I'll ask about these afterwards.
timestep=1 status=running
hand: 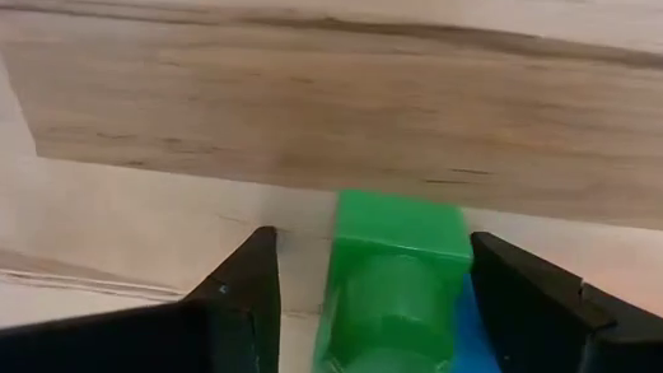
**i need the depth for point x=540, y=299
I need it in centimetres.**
7.0 centimeters

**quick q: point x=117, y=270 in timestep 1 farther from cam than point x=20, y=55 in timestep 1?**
yes

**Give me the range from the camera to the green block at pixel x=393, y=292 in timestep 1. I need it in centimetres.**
8.3 centimeters

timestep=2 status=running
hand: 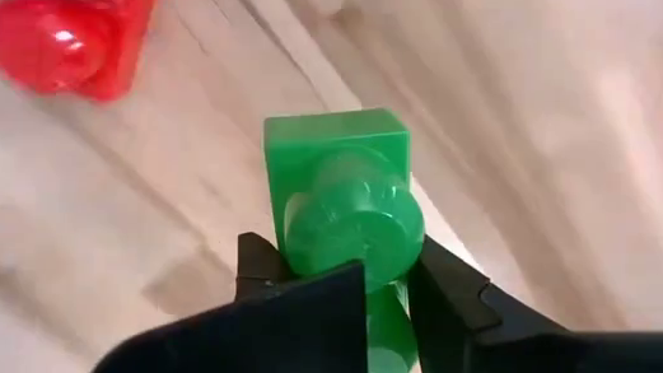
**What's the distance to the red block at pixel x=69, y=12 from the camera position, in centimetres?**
12.4 centimeters

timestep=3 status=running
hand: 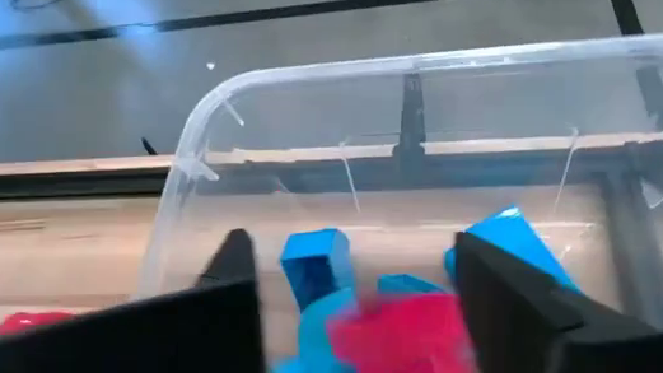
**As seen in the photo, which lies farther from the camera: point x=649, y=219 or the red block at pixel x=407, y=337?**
point x=649, y=219

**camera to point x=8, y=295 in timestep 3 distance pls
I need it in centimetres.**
37.4 centimeters

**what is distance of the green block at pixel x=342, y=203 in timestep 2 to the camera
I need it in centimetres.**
7.7 centimeters

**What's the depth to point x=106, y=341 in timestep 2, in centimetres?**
21.1 centimeters

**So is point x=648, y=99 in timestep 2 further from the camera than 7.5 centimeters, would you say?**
yes

